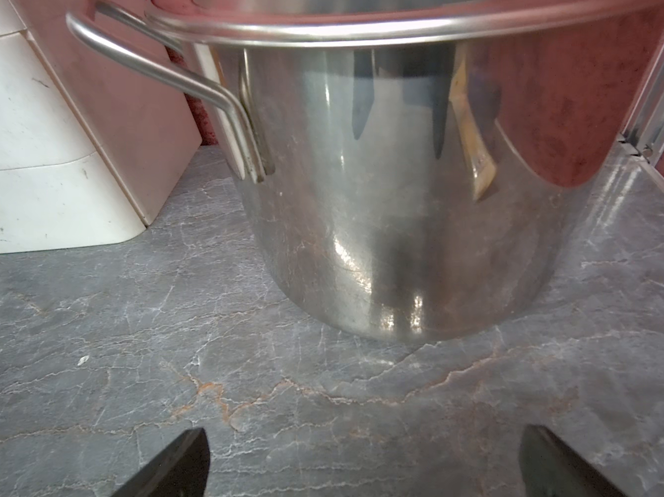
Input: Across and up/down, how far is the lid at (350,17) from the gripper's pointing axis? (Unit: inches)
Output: left 0.1 in; up 4.0 in
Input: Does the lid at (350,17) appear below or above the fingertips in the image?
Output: above
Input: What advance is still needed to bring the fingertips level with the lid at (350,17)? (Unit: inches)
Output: approximately 1.9 in
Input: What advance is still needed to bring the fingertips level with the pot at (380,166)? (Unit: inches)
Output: approximately 2.6 in
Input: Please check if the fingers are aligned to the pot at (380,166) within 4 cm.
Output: no
